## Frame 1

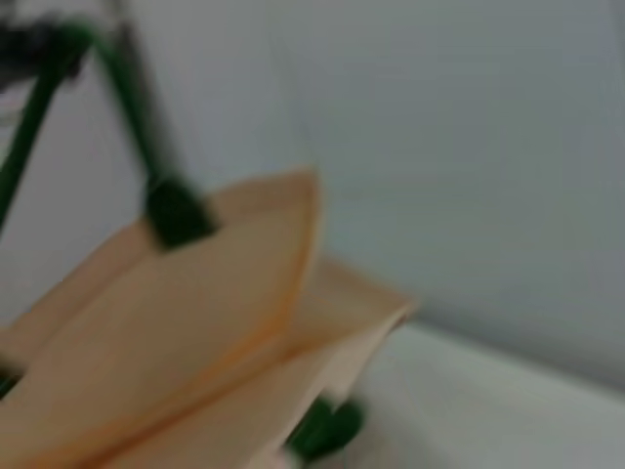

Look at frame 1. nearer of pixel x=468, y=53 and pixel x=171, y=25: pixel x=468, y=53
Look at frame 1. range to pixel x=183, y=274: 375 mm
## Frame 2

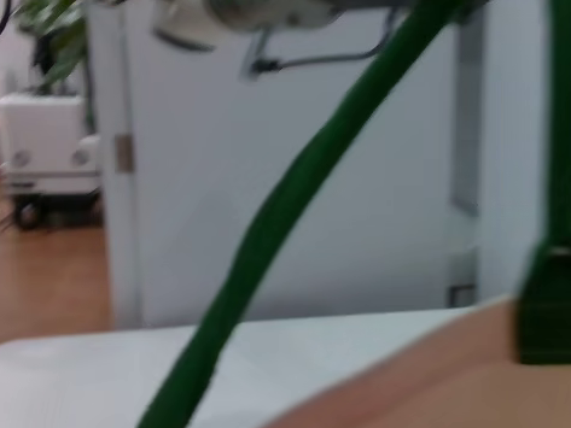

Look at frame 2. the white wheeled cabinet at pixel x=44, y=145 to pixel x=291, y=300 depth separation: 1979 mm
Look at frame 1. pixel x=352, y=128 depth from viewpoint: 625 mm
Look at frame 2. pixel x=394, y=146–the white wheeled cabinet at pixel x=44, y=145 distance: 2253 mm
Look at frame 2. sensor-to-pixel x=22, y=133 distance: 2783 mm
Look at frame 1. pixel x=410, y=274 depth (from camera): 638 mm
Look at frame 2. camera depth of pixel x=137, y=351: 717 mm
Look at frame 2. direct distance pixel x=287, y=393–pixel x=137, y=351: 172 mm
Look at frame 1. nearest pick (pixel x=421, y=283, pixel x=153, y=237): pixel x=153, y=237
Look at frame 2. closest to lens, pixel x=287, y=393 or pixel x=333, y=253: pixel x=287, y=393
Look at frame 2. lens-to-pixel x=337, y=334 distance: 740 mm
